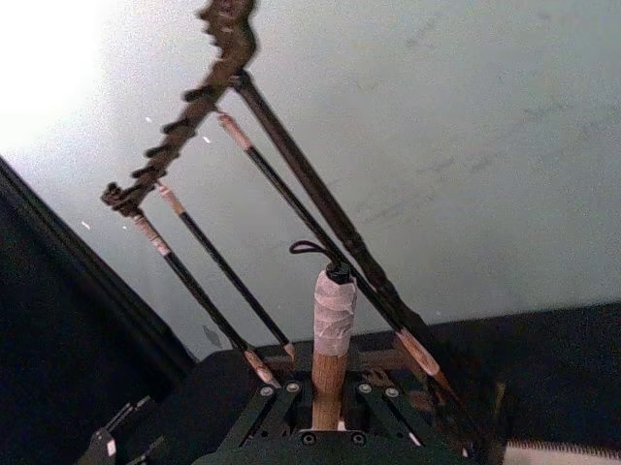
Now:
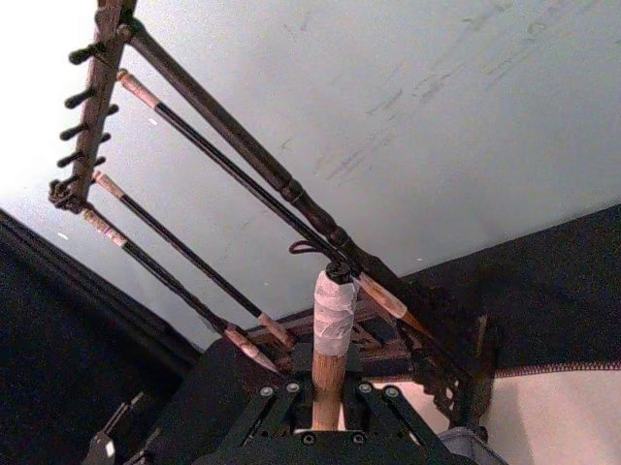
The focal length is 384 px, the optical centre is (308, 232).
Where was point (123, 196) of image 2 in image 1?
[183, 212]
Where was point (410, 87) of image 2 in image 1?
[463, 157]
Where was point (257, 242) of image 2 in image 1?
[281, 268]
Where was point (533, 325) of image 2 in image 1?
[550, 401]
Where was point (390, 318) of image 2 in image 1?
[421, 372]
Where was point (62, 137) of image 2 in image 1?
[147, 154]
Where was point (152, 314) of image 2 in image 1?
[157, 316]
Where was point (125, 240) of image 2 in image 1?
[168, 250]
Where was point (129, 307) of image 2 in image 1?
[136, 306]
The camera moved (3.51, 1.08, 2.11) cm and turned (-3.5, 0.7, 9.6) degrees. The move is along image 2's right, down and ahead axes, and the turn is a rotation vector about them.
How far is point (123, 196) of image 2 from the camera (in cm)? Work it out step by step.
In image 1: (183, 212)
Lens distortion: small
Without the rotation = (183, 212) rotated by (3.5, -0.7, -9.6) degrees = (174, 210)
Parallax in x = 174 − 123 = 51 px
Pixels from centre = 174 − 308 = -134 px
Depth = (focal length × move right − pixels from centre × move ahead) / parallax = (384 × 3.51 − (-134) × 2.11) / 51 = (1347.84 − (-282.74)) / 51 = 1630.58 / 51 = 32.0 cm
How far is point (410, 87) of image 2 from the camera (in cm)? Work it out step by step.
In image 1: (463, 157)
Lens distortion: small
Without the rotation = (463, 157) rotated by (3.5, -0.7, -9.6) degrees = (443, 108)
Parallax in x = 443 − 410 = 33 px
Pixels from centre = 443 − 308 = 135 px
Depth = (focal length × move right − pixels from centre × move ahead) / parallax = (384 × 3.51 − 135 × 2.11) / 33 = (1347.84 − 284.85) / 33 = 1062.99 / 33 = 32.2 cm
